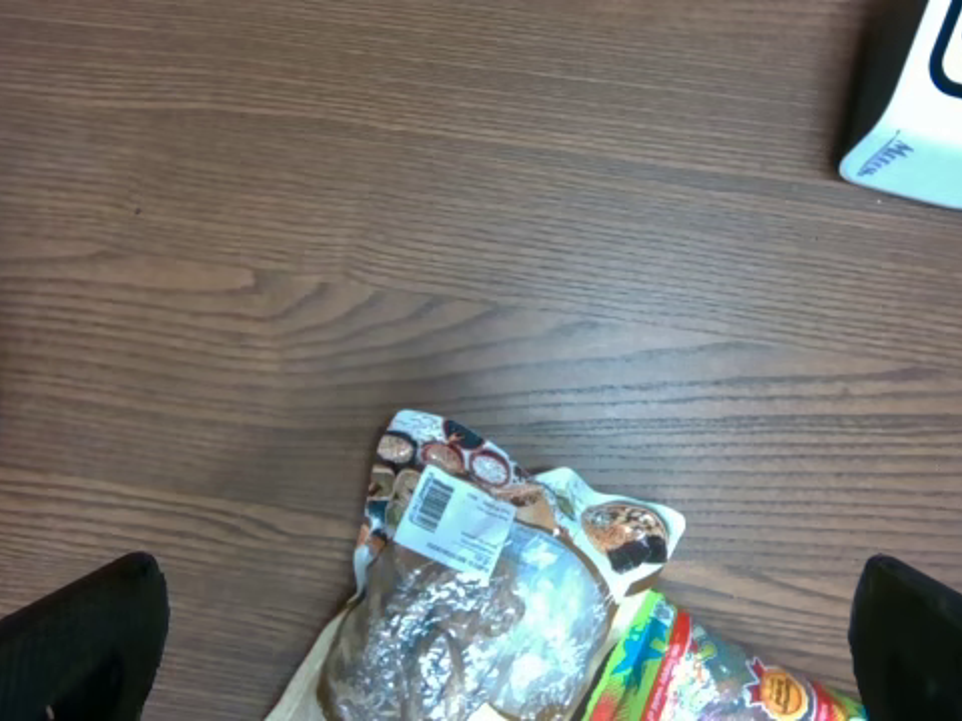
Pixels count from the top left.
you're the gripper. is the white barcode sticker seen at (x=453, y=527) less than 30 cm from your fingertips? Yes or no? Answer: Yes
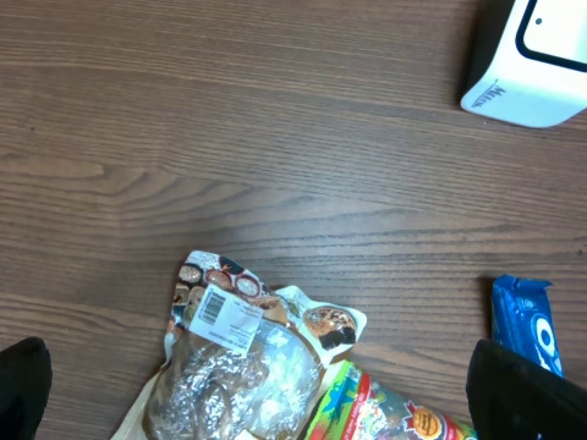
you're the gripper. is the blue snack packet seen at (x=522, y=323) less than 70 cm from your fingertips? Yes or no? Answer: Yes
